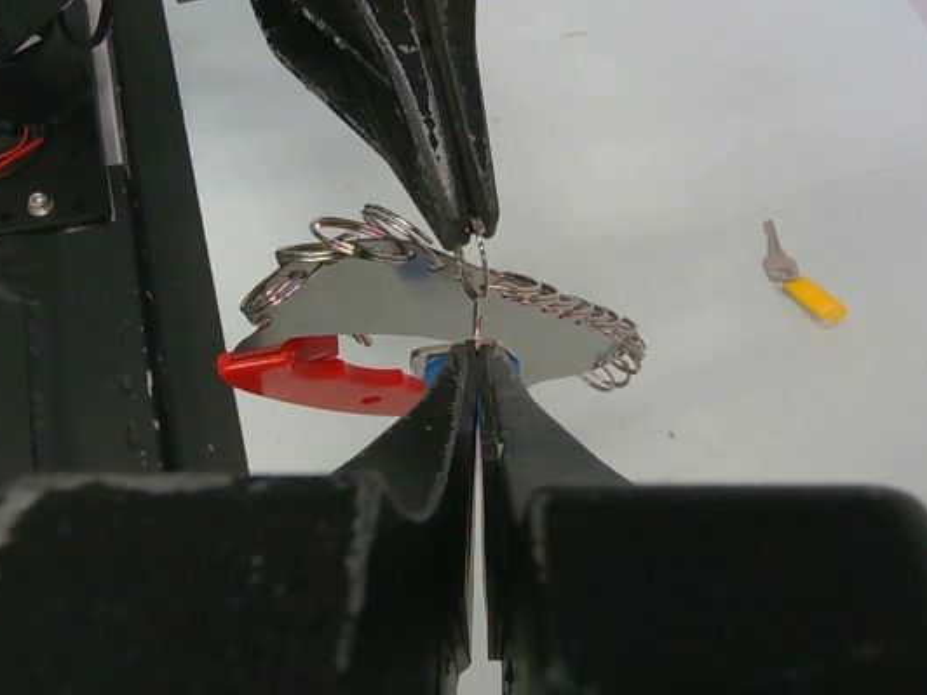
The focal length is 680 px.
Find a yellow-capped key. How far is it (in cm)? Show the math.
Location: (779, 267)
Edge pixels: (768, 247), (834, 323)
Size in the image = sqrt((834 - 768)^2 + (323 - 247)^2) = 101 px
Actual size ≈ 7.1 cm
Depth = focal length * actual size / size in the image = 680 * 7.1 / 101 = 47.8 cm
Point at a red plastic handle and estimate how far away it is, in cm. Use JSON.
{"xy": [304, 371], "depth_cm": 17.4}
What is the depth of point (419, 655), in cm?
6.0
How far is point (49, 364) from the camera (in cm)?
36.9
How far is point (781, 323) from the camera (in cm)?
47.4
